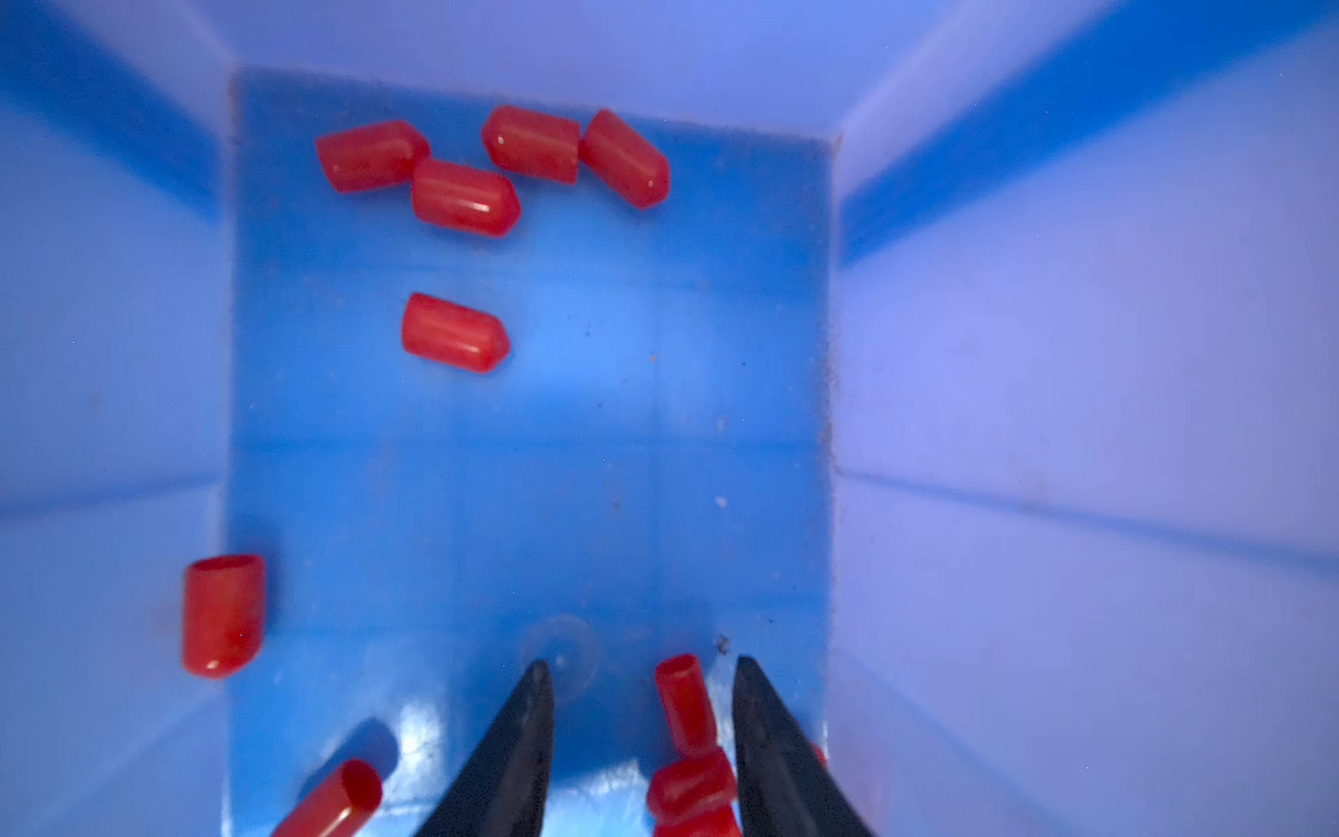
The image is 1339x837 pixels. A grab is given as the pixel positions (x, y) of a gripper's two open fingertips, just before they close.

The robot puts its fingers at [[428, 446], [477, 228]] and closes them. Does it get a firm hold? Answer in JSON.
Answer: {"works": false, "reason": "blocked"}

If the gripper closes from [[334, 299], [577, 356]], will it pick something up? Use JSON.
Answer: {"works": true}

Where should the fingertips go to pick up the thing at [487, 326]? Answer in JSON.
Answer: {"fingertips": [[315, 319], [590, 354]]}

